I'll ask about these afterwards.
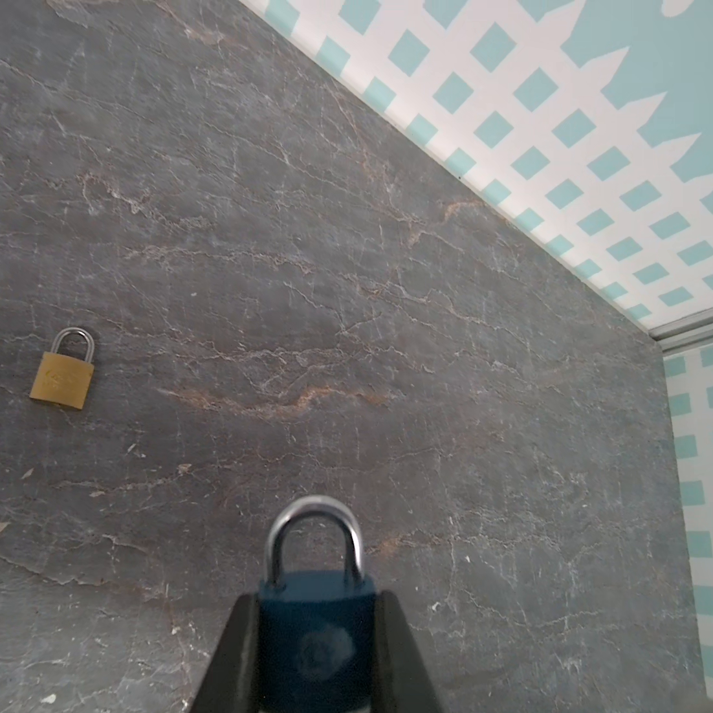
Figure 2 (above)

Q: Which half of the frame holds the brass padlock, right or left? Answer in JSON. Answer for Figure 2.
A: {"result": "left"}
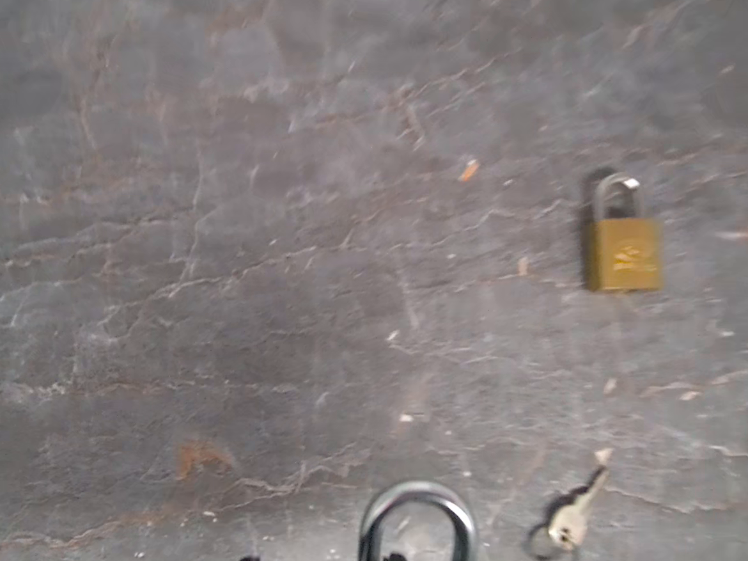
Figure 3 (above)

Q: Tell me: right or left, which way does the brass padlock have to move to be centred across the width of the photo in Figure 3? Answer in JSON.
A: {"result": "left"}
